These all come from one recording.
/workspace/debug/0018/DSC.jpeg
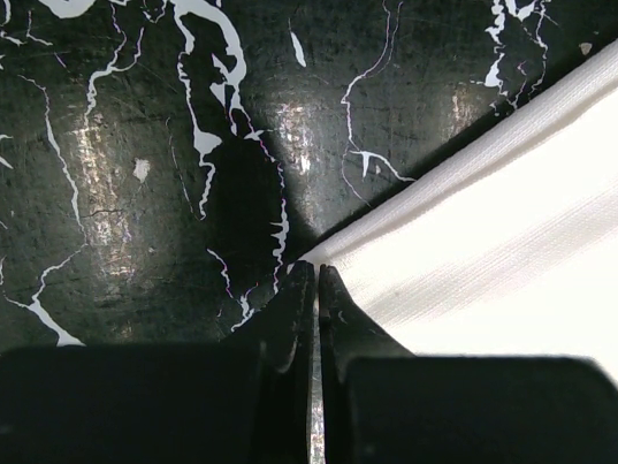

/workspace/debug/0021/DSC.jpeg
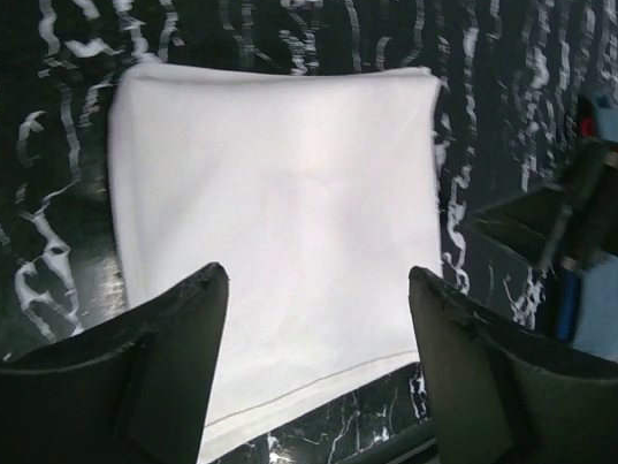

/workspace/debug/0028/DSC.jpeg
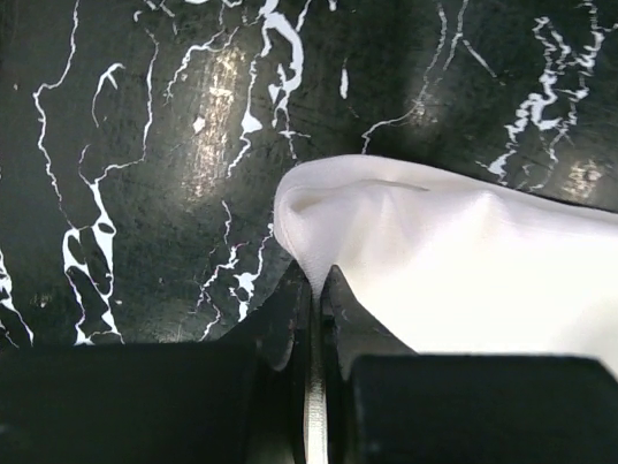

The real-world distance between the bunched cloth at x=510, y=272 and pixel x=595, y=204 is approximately 42 millimetres.
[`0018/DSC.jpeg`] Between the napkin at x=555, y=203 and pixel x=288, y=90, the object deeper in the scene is the napkin at x=555, y=203.
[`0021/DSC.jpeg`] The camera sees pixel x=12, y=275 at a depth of 229 millimetres.
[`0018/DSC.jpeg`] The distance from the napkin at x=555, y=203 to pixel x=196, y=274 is 129 millimetres.
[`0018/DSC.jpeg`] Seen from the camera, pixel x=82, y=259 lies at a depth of 142 millimetres.
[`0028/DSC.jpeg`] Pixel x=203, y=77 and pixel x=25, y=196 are 99 millimetres apart.
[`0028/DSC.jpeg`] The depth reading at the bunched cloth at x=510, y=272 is 178 millimetres.
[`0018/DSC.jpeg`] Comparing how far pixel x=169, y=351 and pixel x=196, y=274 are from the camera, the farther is pixel x=196, y=274.
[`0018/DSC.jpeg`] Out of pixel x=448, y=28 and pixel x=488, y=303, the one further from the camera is pixel x=488, y=303.
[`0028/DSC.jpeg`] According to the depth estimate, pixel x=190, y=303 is 211 millimetres from the camera.
